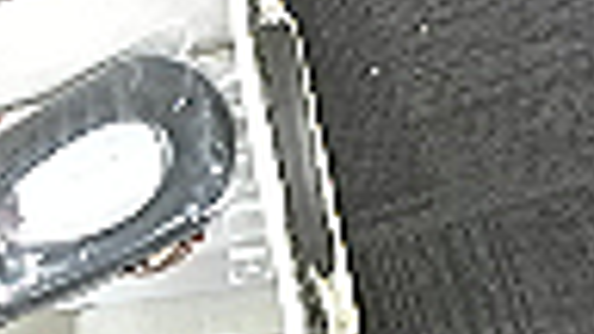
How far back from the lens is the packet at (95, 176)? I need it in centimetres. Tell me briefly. Estimated at 41.8 cm.
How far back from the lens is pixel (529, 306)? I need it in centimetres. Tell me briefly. Estimated at 40.8 cm.
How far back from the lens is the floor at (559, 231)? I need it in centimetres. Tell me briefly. Estimated at 41.3 cm.
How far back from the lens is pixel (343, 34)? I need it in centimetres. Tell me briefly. Estimated at 47.1 cm.
